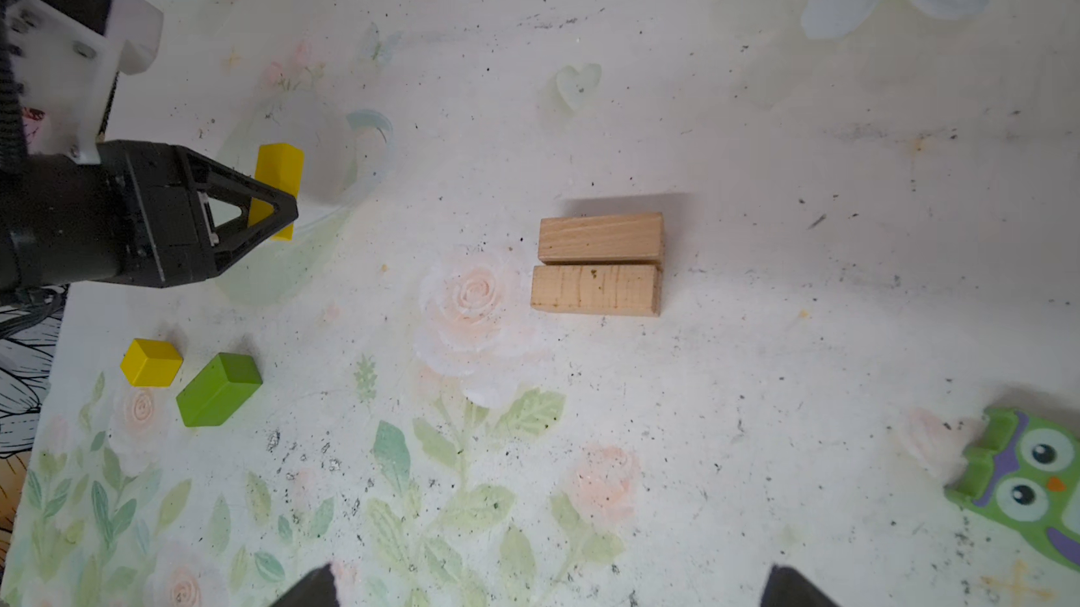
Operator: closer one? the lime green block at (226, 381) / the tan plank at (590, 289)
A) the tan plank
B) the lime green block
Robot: A
